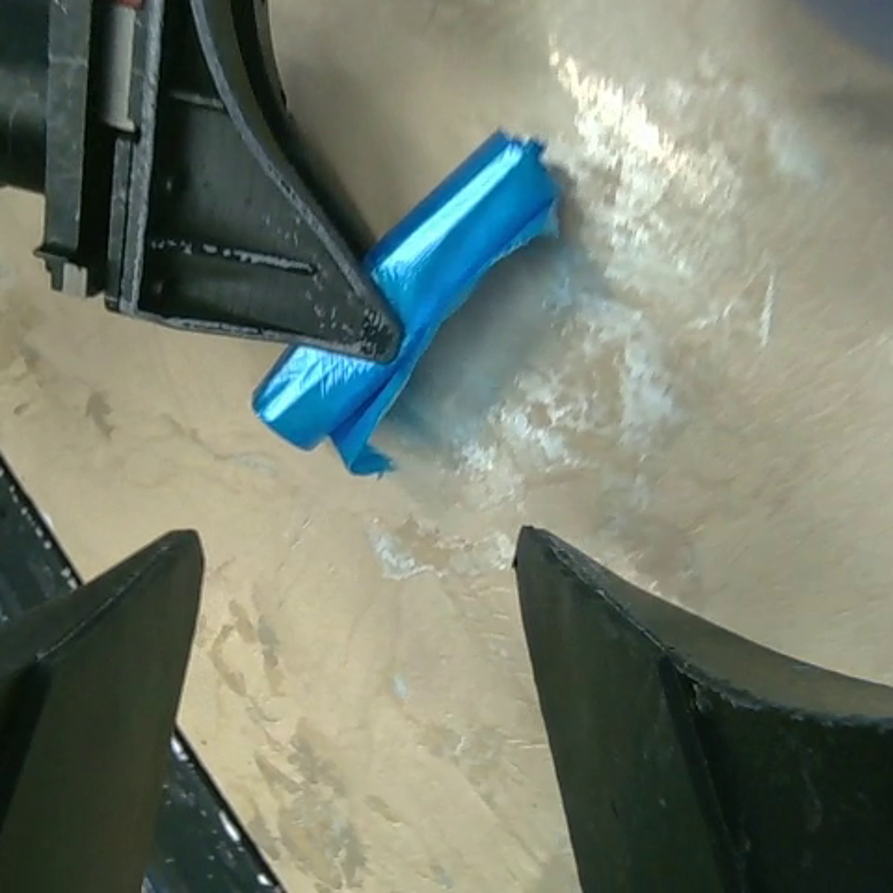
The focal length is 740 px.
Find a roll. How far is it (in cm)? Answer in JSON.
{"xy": [404, 300], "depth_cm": 22.0}
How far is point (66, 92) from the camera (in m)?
0.183
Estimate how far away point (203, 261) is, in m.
0.213
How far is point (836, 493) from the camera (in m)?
0.190
